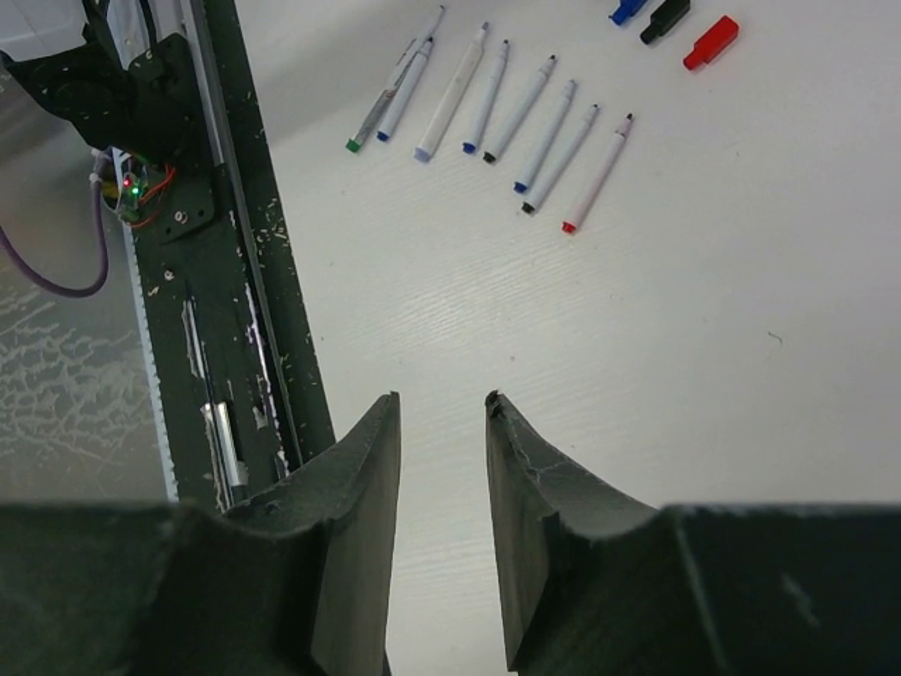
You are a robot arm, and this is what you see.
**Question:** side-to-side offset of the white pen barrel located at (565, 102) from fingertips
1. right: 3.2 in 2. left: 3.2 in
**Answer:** 1

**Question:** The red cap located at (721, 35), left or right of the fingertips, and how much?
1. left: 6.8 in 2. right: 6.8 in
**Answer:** 2

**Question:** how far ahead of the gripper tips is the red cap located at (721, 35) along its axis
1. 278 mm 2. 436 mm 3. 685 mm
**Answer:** 1

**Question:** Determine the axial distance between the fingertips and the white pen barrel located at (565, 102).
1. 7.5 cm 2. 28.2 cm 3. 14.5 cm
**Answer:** 2

